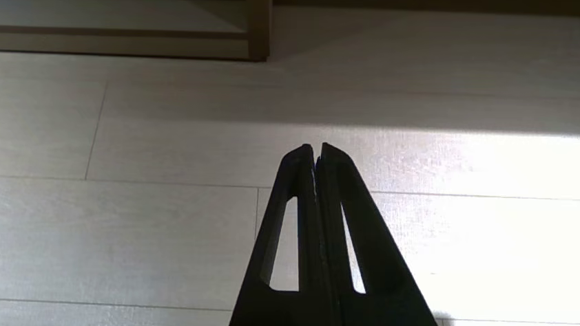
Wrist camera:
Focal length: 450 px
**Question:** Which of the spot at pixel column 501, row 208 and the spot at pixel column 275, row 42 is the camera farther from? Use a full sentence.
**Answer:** Seen from the camera, of the spot at pixel column 501, row 208 and the spot at pixel column 275, row 42 the further one is the spot at pixel column 275, row 42.

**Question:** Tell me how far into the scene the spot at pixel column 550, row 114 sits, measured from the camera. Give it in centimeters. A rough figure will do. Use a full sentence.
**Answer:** By my estimate, the spot at pixel column 550, row 114 is 80 centimetres from the camera.

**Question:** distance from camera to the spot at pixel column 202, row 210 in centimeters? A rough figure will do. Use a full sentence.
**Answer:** The depth of the spot at pixel column 202, row 210 is 71 centimetres.

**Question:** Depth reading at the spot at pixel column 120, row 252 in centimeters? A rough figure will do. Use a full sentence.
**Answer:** The scene depth at the spot at pixel column 120, row 252 is 68 centimetres.

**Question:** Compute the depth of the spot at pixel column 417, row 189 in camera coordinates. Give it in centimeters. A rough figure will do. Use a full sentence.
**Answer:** The depth of the spot at pixel column 417, row 189 is 74 centimetres.

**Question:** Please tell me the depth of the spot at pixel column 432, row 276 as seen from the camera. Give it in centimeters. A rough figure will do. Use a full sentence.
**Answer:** In this image, the depth of the spot at pixel column 432, row 276 is roughly 68 centimetres.

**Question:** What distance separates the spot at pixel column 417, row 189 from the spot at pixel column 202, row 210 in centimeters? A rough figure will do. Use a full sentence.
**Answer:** The direct distance between the spot at pixel column 417, row 189 and the spot at pixel column 202, row 210 works out to 35 centimetres.

